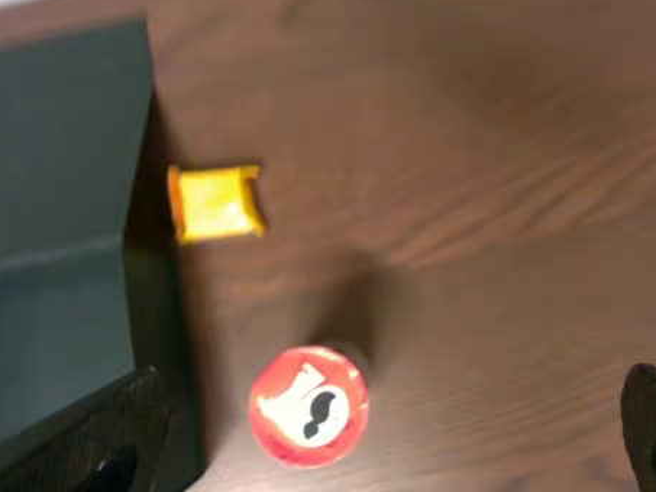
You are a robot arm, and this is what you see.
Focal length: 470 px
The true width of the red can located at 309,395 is 7 cm.
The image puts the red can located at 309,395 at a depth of 29 cm.
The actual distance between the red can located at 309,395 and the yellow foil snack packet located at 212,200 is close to 19 cm.
